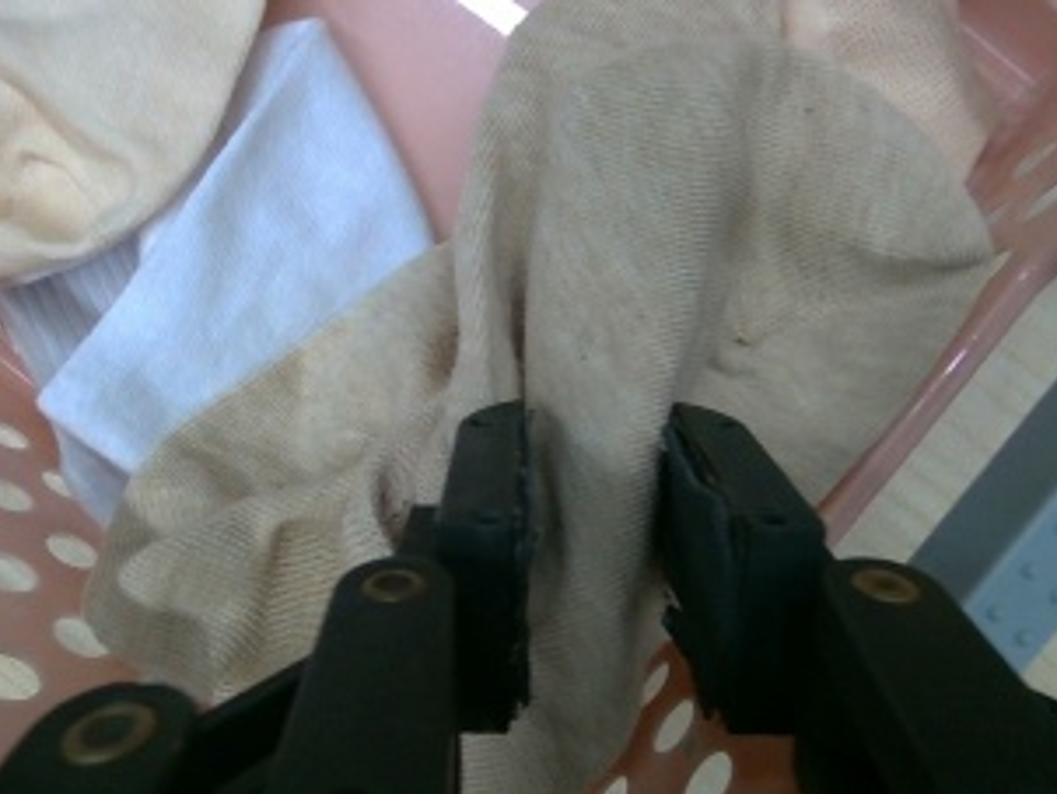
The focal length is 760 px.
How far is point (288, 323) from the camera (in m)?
0.145
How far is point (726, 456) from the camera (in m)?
0.086
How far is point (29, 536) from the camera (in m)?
0.124
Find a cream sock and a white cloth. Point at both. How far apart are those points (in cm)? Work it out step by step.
Cream sock: at (26, 110), depth ≈ 14.2 cm
White cloth: at (295, 225), depth ≈ 14.7 cm
Offset in the image plane ≈ 5.4 cm
Depth offset = 14.7 - 14.2 = 0.5 cm
Straight-line distance = √(offset in the image plane² + depth offset²) = √(5.4² + 0.5²) = 5.4 cm
